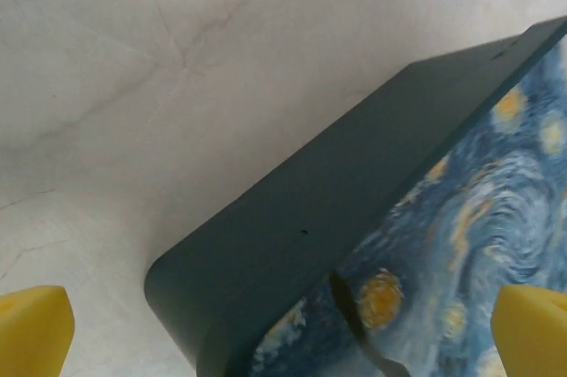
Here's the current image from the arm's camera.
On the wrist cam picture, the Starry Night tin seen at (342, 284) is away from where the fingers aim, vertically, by 0.7 cm up.
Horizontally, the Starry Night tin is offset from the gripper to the right.
